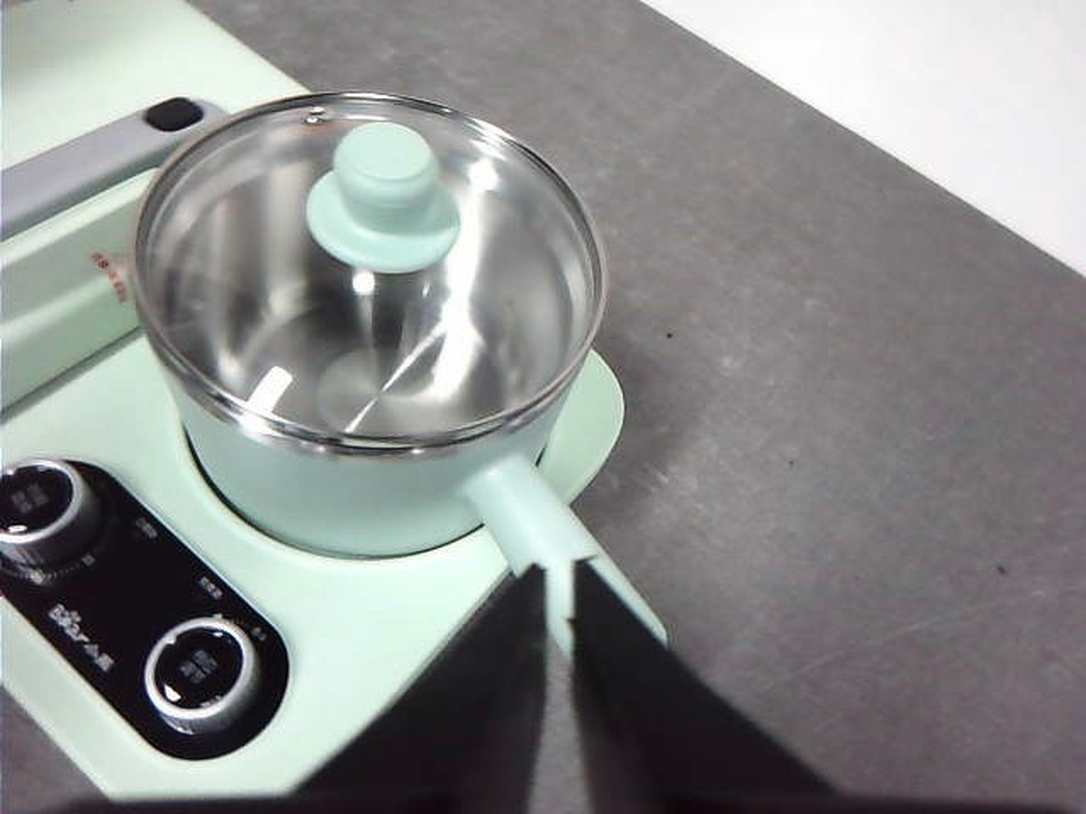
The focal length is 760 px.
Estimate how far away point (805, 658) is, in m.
0.37
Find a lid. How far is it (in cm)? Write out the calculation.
Pixel: (367, 275)
Opposite edges: (134, 273), (603, 273)
Span in the image = 603 − 134 = 469 px
Real span ≈ 15.4 cm
Depth = focal length × real span / span in the image = 760 × 15.4 / 469 = 25.0 cm
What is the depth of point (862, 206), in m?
0.58
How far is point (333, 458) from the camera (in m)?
0.23
